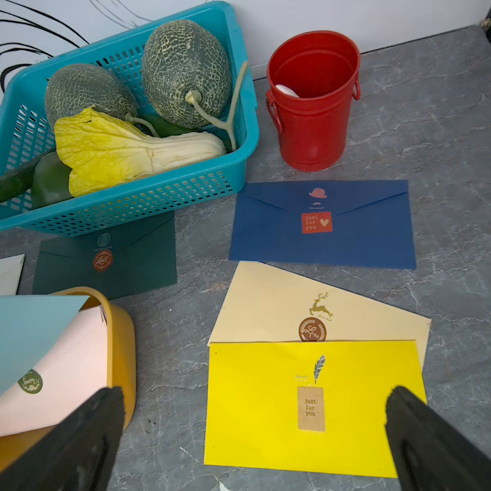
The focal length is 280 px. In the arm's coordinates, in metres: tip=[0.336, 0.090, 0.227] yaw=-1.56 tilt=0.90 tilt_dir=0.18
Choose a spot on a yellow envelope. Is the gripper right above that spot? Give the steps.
Yellow envelope: at (357, 375)
Going straight down, the gripper lands at: (298, 385)
Gap right in the image ~ 0.061 m
Gap up in the image ~ 0.009 m
Image right, in the arm's axes = (cos(yaw), sin(yaw)) = (cos(-1.56), sin(-1.56)) = (0.011, -1.000)
Image up, in the arm's axes = (-sin(yaw), cos(yaw)) = (1.000, 0.011)
Move = gap right * image right + gap up * image up = 0.061 * (0.011, -1.000) + 0.009 * (1.000, 0.011) = (0.010, -0.061) m
Target = tip + move = (0.336, 0.090) + (0.010, -0.061) = (0.346, 0.029) m
Length of the move = sqrt(0.010**2 + (-0.061)**2) = 0.062 m
Lined up (within 0.02 m)? 0.062 >= 0.02, so no
